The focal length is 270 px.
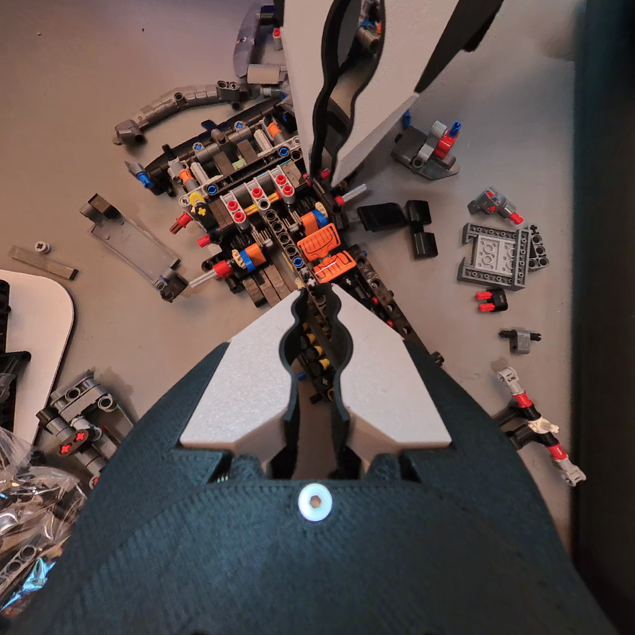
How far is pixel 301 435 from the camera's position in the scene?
6.58 inches

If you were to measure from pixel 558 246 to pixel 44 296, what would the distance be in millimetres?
354

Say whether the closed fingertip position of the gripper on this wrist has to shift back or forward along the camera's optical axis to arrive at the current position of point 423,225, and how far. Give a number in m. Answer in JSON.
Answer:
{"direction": "forward", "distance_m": 0.038}

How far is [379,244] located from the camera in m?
0.188

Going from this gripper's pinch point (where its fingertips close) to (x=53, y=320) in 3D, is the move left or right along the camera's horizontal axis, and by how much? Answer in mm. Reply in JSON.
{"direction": "left", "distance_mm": 174}

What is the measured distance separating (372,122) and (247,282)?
108 mm

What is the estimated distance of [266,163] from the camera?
16.3cm

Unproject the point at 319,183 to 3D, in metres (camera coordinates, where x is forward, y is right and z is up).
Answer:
(0.158, 0.001, 0.080)

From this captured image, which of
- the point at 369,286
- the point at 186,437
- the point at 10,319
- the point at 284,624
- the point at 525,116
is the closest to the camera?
the point at 284,624

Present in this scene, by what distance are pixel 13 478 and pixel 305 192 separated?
225 mm

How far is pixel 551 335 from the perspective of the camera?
0.177 meters

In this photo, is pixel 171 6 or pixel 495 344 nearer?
pixel 495 344

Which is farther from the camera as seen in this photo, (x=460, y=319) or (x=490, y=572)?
(x=460, y=319)

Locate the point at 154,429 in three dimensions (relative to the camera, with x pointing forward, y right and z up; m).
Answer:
(0.066, -0.040, -0.028)

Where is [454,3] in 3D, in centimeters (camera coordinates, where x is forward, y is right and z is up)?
(9.0, 4.6, 10.6)

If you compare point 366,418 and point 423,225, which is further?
point 423,225

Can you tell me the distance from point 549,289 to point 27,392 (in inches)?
13.68

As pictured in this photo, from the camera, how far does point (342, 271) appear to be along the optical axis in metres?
0.154

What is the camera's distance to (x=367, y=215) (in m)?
0.175

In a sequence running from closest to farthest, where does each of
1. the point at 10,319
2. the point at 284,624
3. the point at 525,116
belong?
1. the point at 284,624
2. the point at 10,319
3. the point at 525,116

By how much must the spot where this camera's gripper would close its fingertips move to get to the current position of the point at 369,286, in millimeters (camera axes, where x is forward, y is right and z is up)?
(3, 30, 3)

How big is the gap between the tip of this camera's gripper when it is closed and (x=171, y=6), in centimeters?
28.0

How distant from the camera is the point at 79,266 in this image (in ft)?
0.609

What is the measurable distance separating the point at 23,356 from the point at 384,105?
251 mm

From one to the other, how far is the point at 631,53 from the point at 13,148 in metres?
0.447

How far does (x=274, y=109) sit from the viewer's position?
18.4 cm

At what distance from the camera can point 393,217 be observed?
0.182 meters
